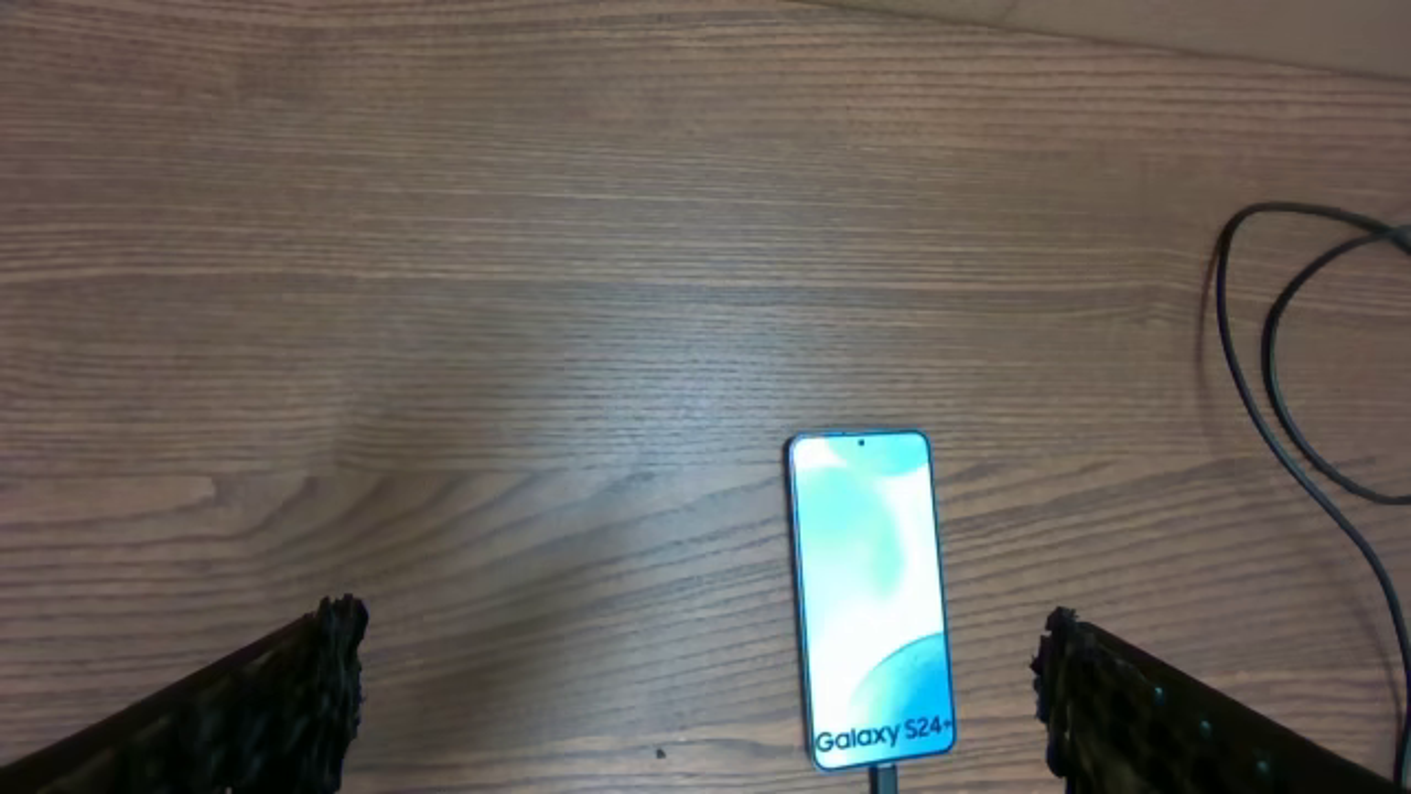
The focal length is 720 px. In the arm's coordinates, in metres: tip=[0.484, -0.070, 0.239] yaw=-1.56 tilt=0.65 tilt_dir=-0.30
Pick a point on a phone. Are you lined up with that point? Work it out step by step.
Phone: at (878, 698)
Going straight down, the gripper lands at: (583, 553)
Offset right in the picture ≈ 0.141 m
Offset up in the picture ≈ -0.069 m
Picture right, in the arm's axes = (cos(yaw), sin(yaw)) = (cos(-1.56), sin(-1.56)) = (0.011, -1.000)
Picture up, in the arm's axes = (-sin(yaw), cos(yaw)) = (1.000, 0.011)
Move = offset right · picture right + offset up · picture up = 0.141 · (0.011, -1.000) + (-0.069) · (1.000, 0.011) = (-0.067, -0.142) m
Goal = tip + move = (0.484, -0.070) + (-0.067, -0.142) = (0.417, -0.212) m
Distance to move = √((-0.067)² + (-0.142)²) = 0.157 m
Lined up (within 0.02 m)? 0.157 ≥ 0.02, so no
